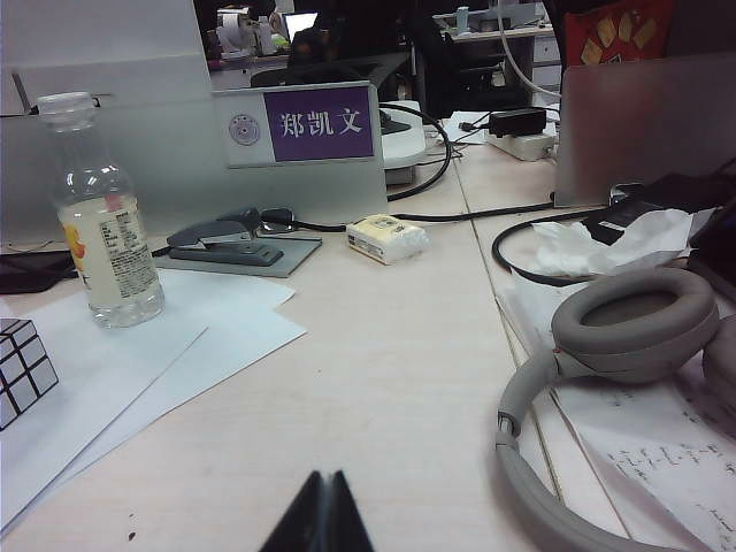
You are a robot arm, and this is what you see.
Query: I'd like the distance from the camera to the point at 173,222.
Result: 68.7cm
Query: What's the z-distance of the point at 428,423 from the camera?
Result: 33.4cm
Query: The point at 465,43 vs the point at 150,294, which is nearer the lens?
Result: the point at 150,294
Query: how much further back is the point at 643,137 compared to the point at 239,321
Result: 12.4cm
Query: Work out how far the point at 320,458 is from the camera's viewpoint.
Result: 31.7cm
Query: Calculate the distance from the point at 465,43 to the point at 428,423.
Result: 383.2cm
